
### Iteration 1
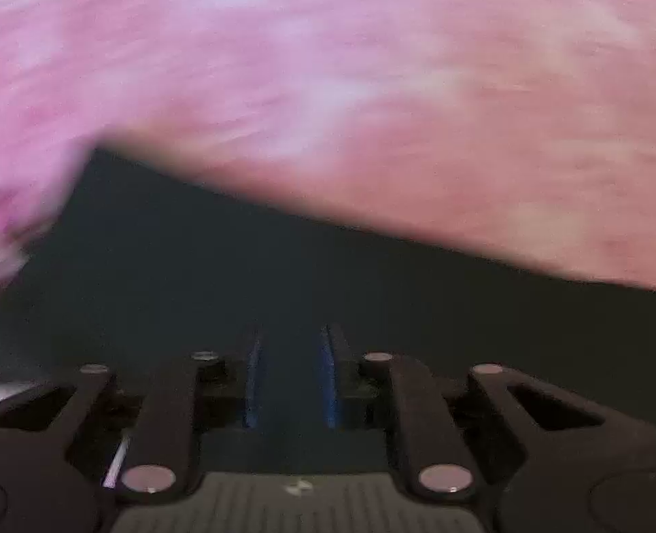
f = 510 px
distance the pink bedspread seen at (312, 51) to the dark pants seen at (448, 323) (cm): 19.9
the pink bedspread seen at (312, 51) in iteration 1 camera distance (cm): 31.6

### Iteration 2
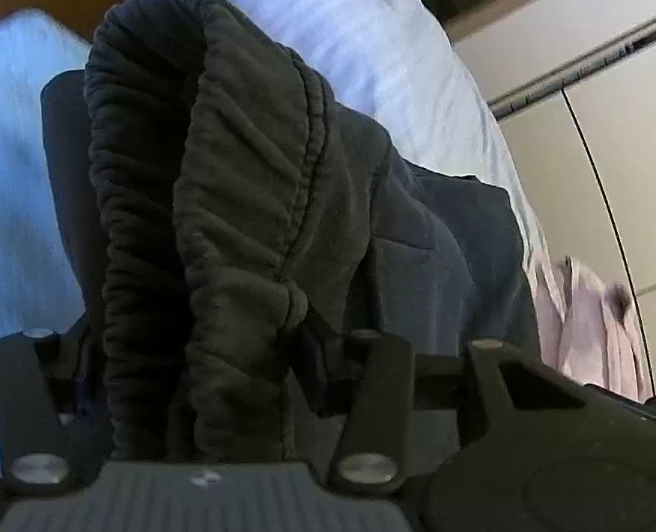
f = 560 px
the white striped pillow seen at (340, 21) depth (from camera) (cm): 55.9
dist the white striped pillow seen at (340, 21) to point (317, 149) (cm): 47.7
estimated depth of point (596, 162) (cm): 204.1
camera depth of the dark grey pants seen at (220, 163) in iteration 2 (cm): 11.5
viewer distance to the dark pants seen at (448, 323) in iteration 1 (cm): 23.3
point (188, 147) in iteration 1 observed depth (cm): 26.6
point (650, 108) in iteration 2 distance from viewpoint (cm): 189.2
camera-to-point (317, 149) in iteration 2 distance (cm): 14.0
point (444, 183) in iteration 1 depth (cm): 28.6
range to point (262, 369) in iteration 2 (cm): 11.8
